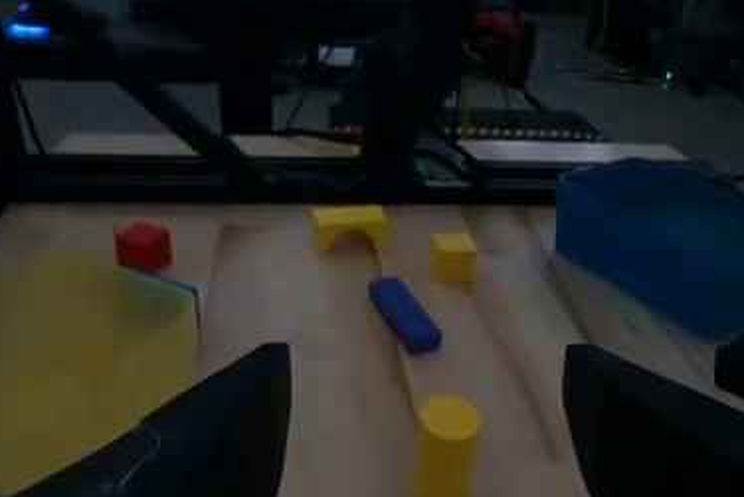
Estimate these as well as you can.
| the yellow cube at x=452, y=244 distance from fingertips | 0.420 m |
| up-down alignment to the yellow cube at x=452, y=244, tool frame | 0.116 m down |
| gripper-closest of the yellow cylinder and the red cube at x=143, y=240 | the yellow cylinder |
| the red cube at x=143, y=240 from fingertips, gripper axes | 0.188 m left, 0.104 m down, 0.374 m forward |
